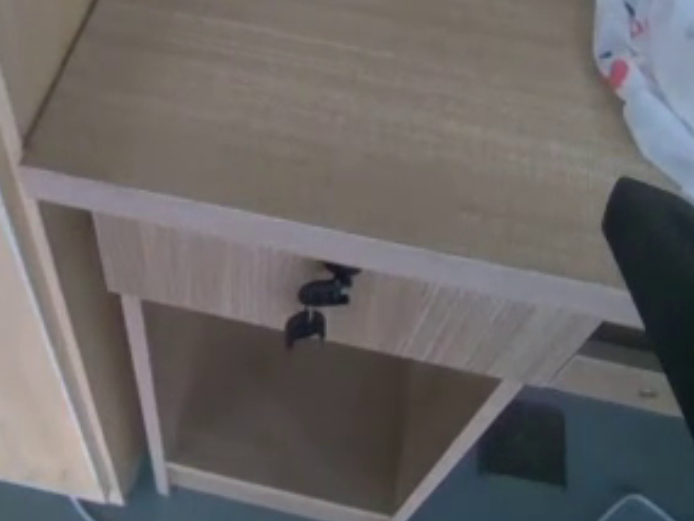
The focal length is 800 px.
Q: Depth check: is point <315, 139> in front of point <215, 322> from the camera's point of view? Yes or no?
A: yes
Q: Please determine how far apart point <383, 312> and the key at <317, 300> are. [metres] Answer in a sentence.
A: Between point <383, 312> and the key at <317, 300>, the distance is 0.051 meters.
Q: Is the camera more than 0.6 meters away from the key at <317, 300>? Yes or no?
A: no
Q: What's the camera depth reading for point <181, 254>? [metres] Answer in a sentence.
A: From the look of it, point <181, 254> is 0.445 meters from the camera.
Q: Can you tell if point <3, 215> is closer to the camera than point <332, 419>? Yes or no?
A: yes
Q: Estimate how far from the lens point <417, 283> is. [metres] Answer in a sentence.
A: The picture puts point <417, 283> at a depth of 0.438 meters.
Q: How far away does point <383, 312> sit from the point where this was shot? [metres] Answer in a sentence.
A: Point <383, 312> sits 0.471 meters from the camera.
